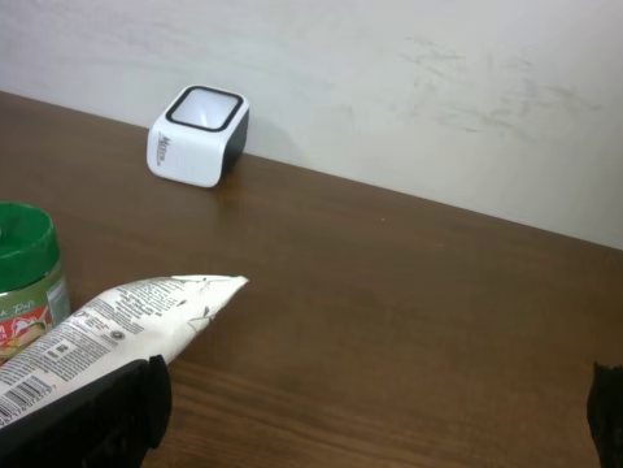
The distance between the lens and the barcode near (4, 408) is eight inches.
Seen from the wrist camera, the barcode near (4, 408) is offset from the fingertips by seven inches left.
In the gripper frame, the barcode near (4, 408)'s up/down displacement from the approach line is three inches down.
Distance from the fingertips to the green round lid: ten inches.
